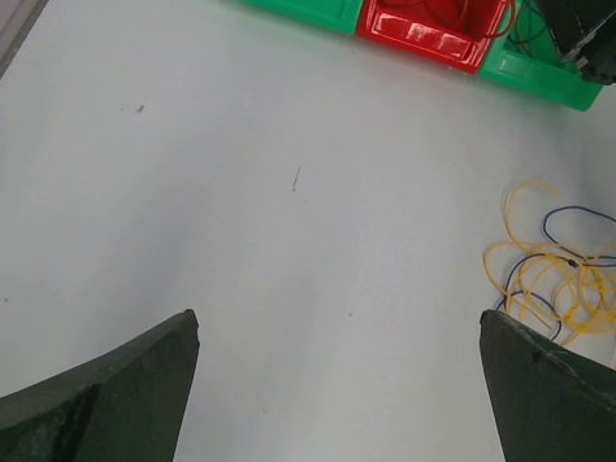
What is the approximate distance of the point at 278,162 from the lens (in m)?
0.44

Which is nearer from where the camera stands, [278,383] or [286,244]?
[278,383]

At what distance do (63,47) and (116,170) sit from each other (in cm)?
11.7

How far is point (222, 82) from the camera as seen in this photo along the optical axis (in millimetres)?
452

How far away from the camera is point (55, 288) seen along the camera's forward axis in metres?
0.38

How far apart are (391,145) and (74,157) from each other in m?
0.26

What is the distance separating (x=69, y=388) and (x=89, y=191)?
0.34 metres

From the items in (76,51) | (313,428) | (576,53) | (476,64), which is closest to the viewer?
(313,428)

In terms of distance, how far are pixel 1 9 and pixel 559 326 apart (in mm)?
540

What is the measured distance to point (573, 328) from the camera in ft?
1.43

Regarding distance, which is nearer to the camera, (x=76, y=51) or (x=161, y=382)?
(x=161, y=382)

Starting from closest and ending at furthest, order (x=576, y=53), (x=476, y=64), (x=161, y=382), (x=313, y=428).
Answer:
(x=161, y=382) < (x=313, y=428) < (x=576, y=53) < (x=476, y=64)

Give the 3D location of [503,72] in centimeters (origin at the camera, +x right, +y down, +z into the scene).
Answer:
(18.6, -15.1, 47.8)

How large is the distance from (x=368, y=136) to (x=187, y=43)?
17.7 cm

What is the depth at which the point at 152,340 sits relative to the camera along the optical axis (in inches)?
4.64

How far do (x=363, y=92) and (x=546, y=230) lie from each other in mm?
215

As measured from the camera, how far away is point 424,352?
40.7cm

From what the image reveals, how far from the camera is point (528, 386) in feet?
0.35

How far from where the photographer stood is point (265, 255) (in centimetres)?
41.0

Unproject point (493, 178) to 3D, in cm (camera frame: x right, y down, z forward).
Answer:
(17.5, -4.9, 47.1)

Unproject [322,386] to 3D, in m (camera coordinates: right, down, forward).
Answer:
(0.012, 0.120, 0.385)

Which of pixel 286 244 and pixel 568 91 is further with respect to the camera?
pixel 568 91

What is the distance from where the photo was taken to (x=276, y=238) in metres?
0.42
